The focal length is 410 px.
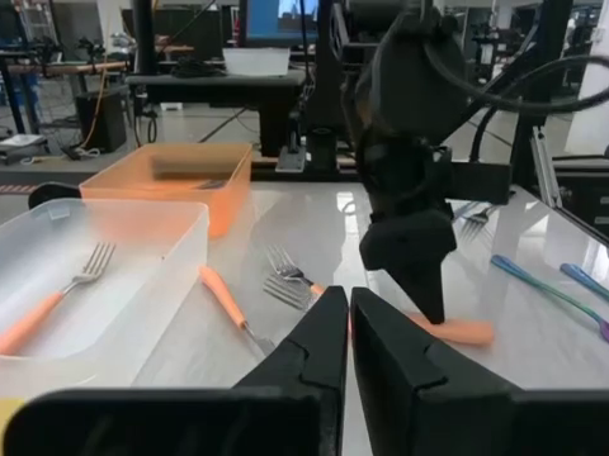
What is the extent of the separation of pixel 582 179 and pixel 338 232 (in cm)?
55.1

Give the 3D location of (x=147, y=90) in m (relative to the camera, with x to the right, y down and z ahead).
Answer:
(-0.425, -0.373, 1.123)

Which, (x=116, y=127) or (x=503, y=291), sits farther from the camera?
(x=116, y=127)

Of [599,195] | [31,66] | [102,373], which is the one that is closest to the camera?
[102,373]

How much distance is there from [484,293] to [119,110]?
4.419m

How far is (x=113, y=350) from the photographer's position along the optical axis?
0.912 ft

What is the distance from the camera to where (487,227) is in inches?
23.08

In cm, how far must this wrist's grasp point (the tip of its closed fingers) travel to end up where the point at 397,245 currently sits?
17.0

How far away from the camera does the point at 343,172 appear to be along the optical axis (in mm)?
757

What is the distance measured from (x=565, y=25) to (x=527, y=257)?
16.74 inches

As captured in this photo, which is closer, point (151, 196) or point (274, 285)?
point (274, 285)

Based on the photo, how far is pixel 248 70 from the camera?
112.4 cm

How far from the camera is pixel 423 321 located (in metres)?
0.380

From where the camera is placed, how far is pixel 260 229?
57.3 centimetres

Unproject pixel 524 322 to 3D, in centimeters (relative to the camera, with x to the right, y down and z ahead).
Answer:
(21.0, 9.0, 38.6)

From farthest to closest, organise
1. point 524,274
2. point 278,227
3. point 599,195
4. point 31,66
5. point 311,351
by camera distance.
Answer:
point 31,66
point 599,195
point 278,227
point 524,274
point 311,351

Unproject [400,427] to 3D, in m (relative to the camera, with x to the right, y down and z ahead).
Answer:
(0.015, 0.032, 0.065)

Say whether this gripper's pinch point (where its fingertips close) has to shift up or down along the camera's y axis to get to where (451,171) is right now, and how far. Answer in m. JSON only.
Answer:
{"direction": "up", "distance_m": 0.065}

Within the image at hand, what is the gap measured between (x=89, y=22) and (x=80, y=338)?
4557mm

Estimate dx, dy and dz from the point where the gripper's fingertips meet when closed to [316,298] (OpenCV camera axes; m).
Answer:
(0.000, 0.052, 0.310)

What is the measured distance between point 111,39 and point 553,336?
4650 mm

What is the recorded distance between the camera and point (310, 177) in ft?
2.502

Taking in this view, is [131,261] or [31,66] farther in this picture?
[31,66]

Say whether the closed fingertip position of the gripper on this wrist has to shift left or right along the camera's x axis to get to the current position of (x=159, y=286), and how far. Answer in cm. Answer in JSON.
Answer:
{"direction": "left", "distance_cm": 13.3}

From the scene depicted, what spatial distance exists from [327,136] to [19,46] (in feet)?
13.652

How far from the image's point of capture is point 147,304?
32.5cm

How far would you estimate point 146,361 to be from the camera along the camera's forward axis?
33.4 centimetres
